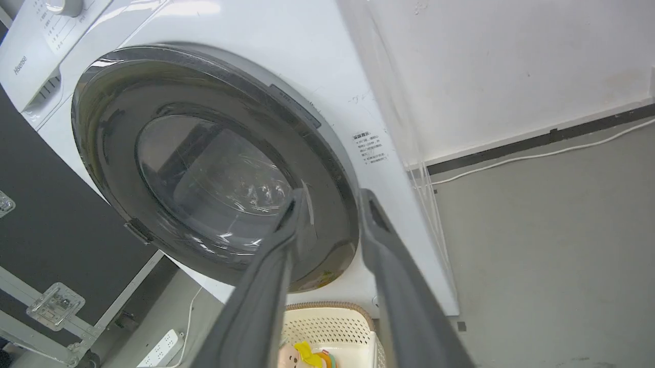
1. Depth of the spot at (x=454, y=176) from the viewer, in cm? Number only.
88.2
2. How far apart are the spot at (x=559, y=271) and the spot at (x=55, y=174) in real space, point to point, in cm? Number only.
157.7
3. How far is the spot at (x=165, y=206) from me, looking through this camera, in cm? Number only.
50.6
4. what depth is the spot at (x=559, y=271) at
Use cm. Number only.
51.7
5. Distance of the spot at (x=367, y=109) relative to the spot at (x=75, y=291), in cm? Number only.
124.4
